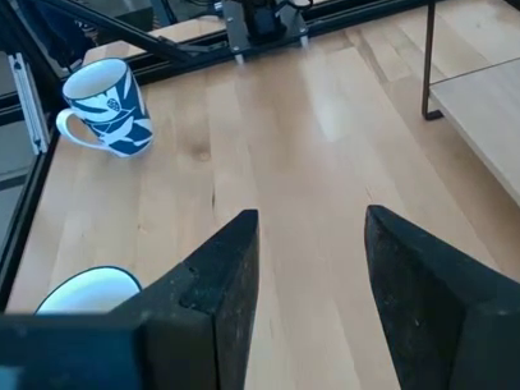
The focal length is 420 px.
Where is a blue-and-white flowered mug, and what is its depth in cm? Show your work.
Pixel: (100, 90)
Endpoints: (85, 66), (113, 152)
Span in pixels = √((113 − 85)² + (152 − 66)²) = 90 px
Actual span ≈ 11.3 cm
Depth = focal length × actual span / span in pixels = 420 × 11.3 / 90 = 52.7 cm
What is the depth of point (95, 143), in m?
0.530
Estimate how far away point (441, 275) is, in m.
0.069
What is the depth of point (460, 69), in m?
0.538
